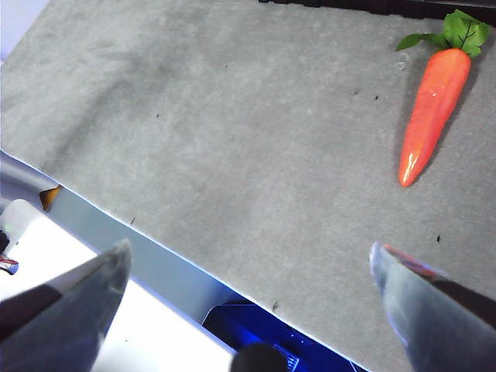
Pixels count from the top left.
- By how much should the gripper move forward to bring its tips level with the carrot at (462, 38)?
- 25.7 cm
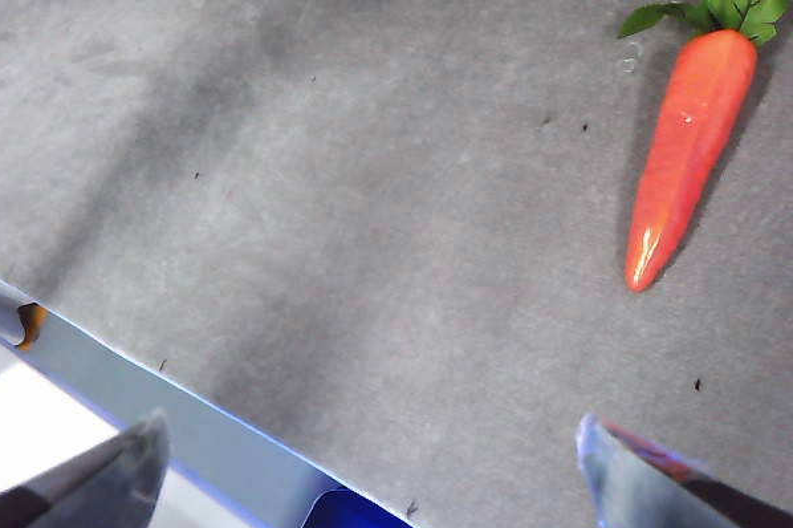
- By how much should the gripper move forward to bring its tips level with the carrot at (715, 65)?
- 21.3 cm
